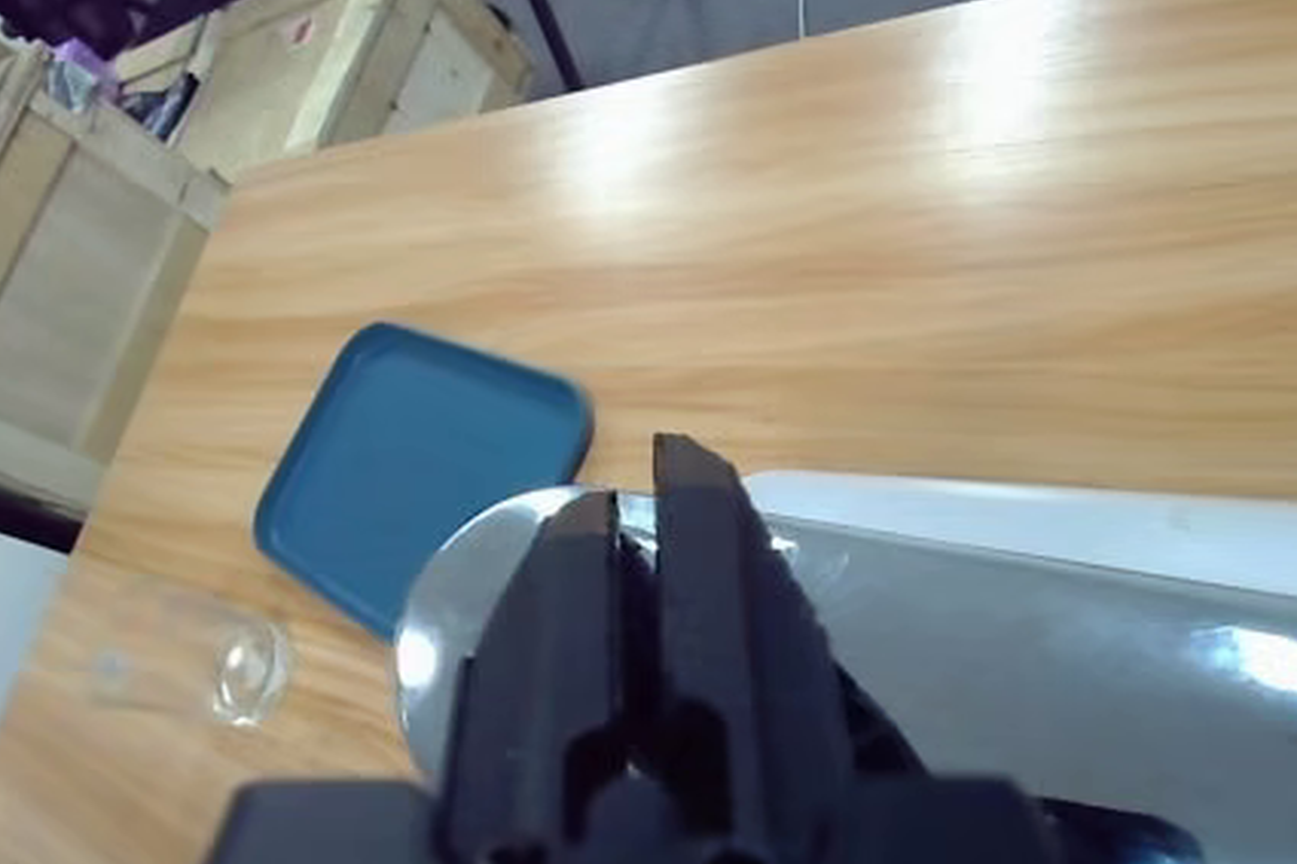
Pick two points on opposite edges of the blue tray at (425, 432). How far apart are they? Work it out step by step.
Real size ≈ 16.6 cm
Edge pixels: (345, 608), (491, 354)
Apparent size = √((491 − 345)² + (608 − 354)²) = 293 px
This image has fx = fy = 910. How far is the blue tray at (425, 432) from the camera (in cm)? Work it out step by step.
Distance from the camera = focal length × real size / apparent size = 910 × 16.6 / 293 = 51.6 cm
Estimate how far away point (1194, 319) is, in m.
0.319
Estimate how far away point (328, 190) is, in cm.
68.5
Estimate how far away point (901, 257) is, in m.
0.392
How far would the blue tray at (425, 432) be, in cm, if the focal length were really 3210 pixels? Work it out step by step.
Distance from the camera = focal length × real size / apparent size = 3210 × 16.6 / 293 = 181.9 cm
